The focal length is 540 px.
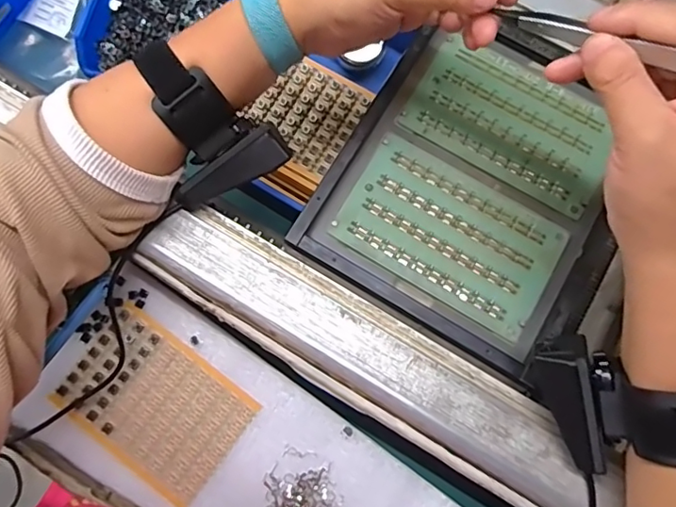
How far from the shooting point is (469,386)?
329 mm

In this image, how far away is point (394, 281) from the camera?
353mm

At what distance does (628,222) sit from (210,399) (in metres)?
0.278

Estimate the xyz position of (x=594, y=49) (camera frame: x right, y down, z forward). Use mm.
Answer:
(108, -86, 232)

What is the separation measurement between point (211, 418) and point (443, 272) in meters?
0.187

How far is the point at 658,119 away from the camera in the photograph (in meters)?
0.216

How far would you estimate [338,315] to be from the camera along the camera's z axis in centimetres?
33.3

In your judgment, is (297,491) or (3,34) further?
(3,34)

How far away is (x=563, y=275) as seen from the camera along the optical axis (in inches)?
14.05

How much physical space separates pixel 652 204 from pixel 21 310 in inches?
11.97

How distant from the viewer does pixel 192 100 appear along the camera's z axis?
11.27 inches

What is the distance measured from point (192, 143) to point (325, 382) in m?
0.165

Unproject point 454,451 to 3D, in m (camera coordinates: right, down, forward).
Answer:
(0.069, 0.117, 0.325)

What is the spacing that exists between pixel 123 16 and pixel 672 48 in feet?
1.350

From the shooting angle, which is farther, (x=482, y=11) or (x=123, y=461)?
(x=123, y=461)

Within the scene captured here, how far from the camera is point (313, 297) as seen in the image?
33.4 cm

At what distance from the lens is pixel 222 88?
0.293m

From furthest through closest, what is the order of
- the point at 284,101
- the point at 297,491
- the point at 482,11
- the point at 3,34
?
the point at 3,34
the point at 284,101
the point at 297,491
the point at 482,11

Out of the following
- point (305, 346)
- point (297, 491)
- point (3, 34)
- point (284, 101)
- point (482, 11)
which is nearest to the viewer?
point (482, 11)

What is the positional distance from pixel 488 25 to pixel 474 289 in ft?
0.518

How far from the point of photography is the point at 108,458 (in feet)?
1.210

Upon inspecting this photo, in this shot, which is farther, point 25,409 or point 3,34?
point 3,34

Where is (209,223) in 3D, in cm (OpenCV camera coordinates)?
(-8.3, -1.9, 34.5)
